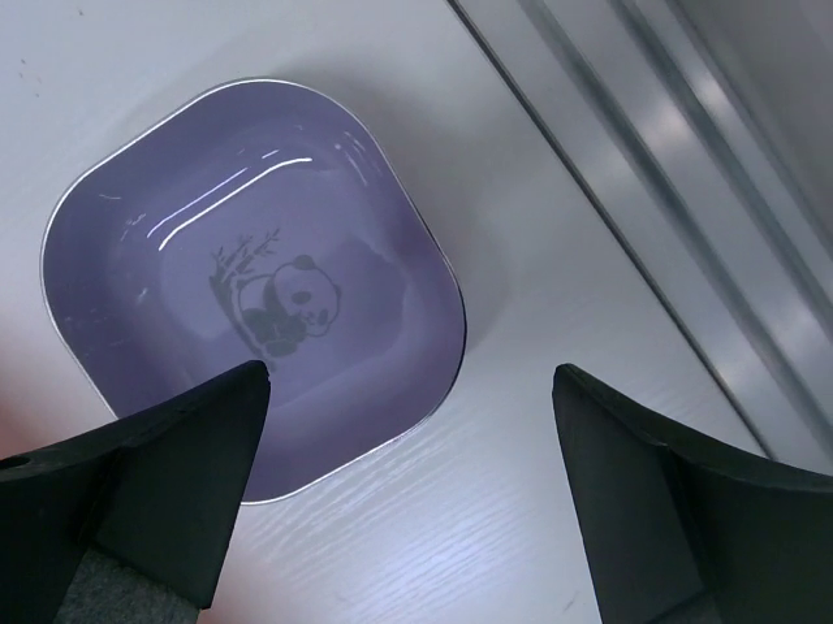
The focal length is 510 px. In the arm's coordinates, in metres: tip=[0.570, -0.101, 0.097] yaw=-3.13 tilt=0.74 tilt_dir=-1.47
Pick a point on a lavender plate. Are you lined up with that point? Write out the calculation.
Lavender plate: pixel (253, 230)
Spot straight below the gripper: (429, 333)
Gap right in the picture ≈ -0.075 m
Gap up in the picture ≈ 0.043 m
Picture right, in the arm's axes = (cos(yaw), sin(yaw)) = (cos(-3.13), sin(-3.13)) = (-1.000, -0.012)
Picture up, in the arm's axes = (-sin(yaw), cos(yaw)) = (0.012, -1.000)
Move = gap right * picture right + gap up * picture up = -0.075 * (-1.000, -0.012) + 0.043 * (0.012, -1.000) = (0.076, -0.042) m
Goal = tip + move = (0.570, -0.101) + (0.076, -0.042) = (0.646, -0.143) m
Length of the move = sqrt(0.076^2 + (-0.042)^2) = 0.087 m
Lined up (within 0.02 m)? 0.087 >= 0.02, so no
